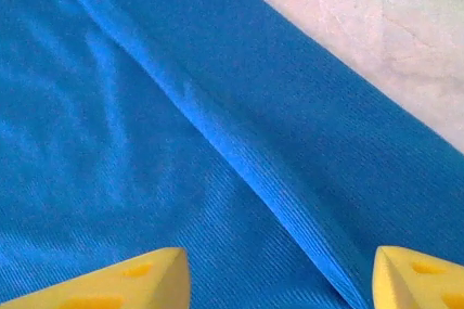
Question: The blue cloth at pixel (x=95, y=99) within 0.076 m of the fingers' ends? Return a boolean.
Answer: false

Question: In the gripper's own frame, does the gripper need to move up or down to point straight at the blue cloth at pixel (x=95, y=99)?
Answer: down

